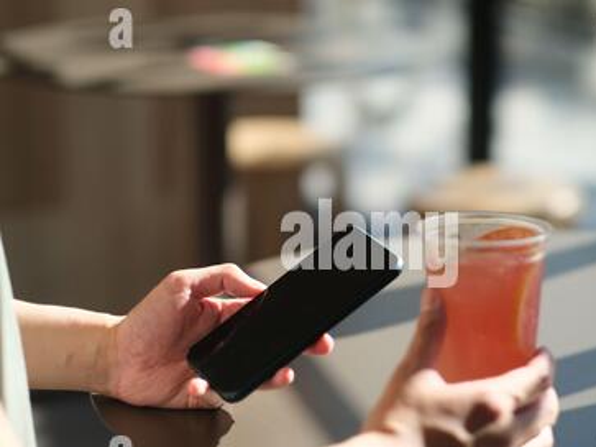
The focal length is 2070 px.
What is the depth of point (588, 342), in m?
1.42
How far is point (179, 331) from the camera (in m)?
1.32
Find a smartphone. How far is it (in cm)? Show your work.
Pixel: (293, 313)
Edges: (204, 378), (383, 245)
Span in the image = √((383 − 204)² + (378 − 245)²) = 223 px
Actual span ≈ 13.8 cm
Distance = focal length × actual span ÷ span in the image = 2070 × 13.8 ÷ 223 = 128.1 cm
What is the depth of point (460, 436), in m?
1.13
